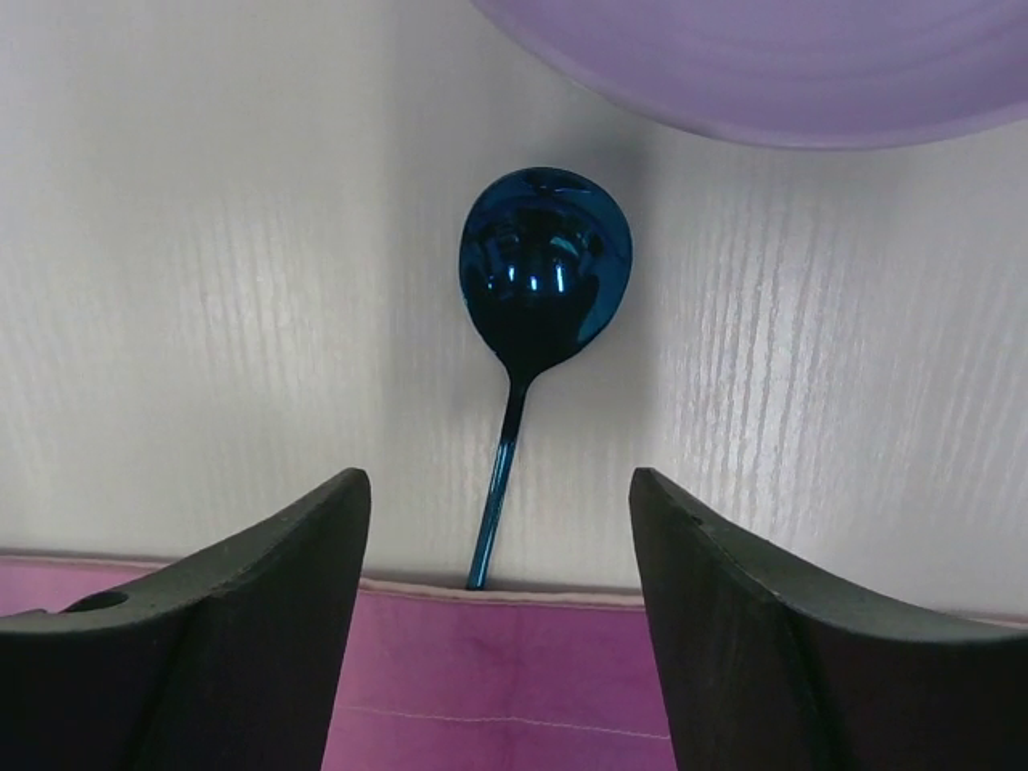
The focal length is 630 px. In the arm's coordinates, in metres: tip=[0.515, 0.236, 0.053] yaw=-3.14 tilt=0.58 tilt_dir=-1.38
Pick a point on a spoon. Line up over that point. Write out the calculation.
Spoon: pixel (548, 240)
Spot straight below the gripper: (510, 436)
Error right in the picture: about 0.010 m
Error up in the picture: about 0.055 m
Picture right, in the arm's axes = (cos(yaw), sin(yaw)) = (cos(-3.14), sin(-3.14)) = (-1.000, -0.002)
Picture up, in the arm's axes = (-sin(yaw), cos(yaw)) = (0.002, -1.000)
Move = error right * picture right + error up * picture up = 0.010 * (-1.000, -0.002) + 0.055 * (0.002, -1.000) = (-0.010, -0.055) m
Goal = tip + move = (0.515, 0.236) + (-0.010, -0.055) = (0.505, 0.181) m
Distance to move = sqrt((-0.010)^2 + (-0.055)^2) = 0.056 m
Lined up before moving (within 0.02 m)? 0.056 >= 0.02, so no
